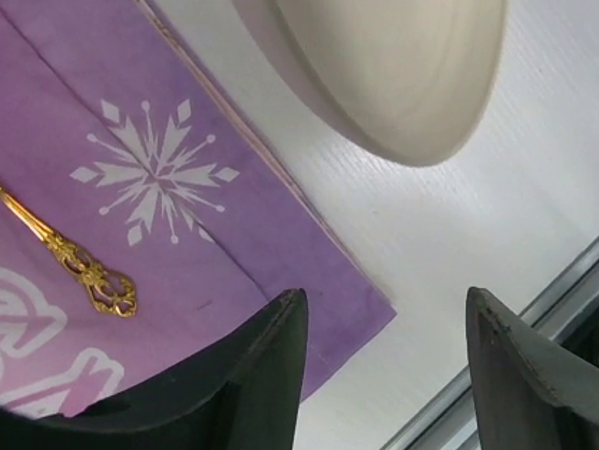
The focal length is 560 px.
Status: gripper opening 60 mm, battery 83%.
Does the direction the gripper faces take it within 2 cm of the point at pixel 374,3? Write 1 for yes and 0 for no.
0
From the fingertips, how far forward (along the gripper axis) is the point at pixel 374,3? Reply in plain English.
In the gripper's forward direction, the gap from the tips to the point at pixel 374,3 measures 8.7 cm.
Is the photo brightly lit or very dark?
Fairly brightly lit
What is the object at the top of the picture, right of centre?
It is part of a smooth, cream-coloured dish or bowl with a rounded end.
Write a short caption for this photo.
Gripper above a purple snowflake-patterned cloth
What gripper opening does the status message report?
60 mm
